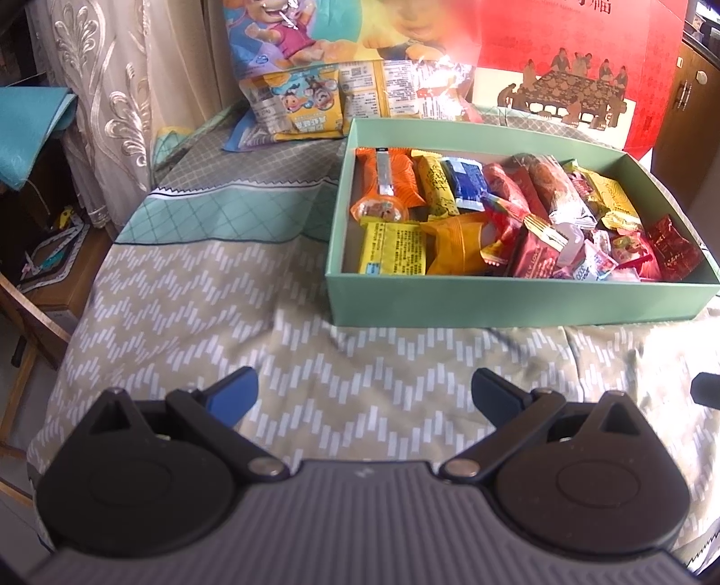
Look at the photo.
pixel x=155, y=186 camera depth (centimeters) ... 49.7
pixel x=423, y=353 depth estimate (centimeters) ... 23.2
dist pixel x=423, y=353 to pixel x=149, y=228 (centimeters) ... 34.0
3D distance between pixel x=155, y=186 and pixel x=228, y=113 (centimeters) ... 18.5
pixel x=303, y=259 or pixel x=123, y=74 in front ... pixel x=303, y=259
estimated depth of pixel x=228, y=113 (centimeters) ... 48.5
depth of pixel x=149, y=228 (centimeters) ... 34.0
